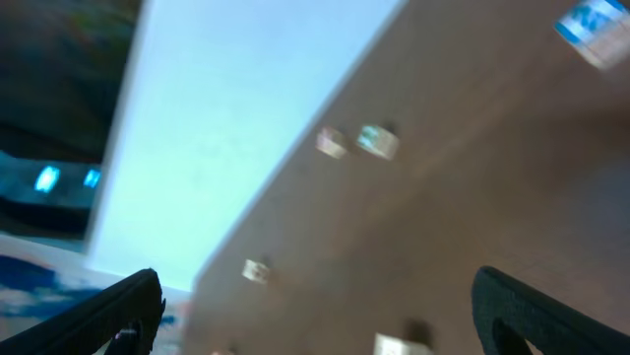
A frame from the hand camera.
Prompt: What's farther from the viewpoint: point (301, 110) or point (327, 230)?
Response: Point (301, 110).

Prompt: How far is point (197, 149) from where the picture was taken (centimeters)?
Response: About 79.5 cm.

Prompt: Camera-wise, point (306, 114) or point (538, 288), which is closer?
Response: Point (538, 288).

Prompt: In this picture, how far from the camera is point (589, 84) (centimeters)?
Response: About 22.3 cm.

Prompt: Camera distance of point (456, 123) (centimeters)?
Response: About 32.0 cm.

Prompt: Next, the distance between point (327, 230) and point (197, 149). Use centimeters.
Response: About 47.8 cm.

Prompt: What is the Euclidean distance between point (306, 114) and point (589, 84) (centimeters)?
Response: About 53.7 cm.

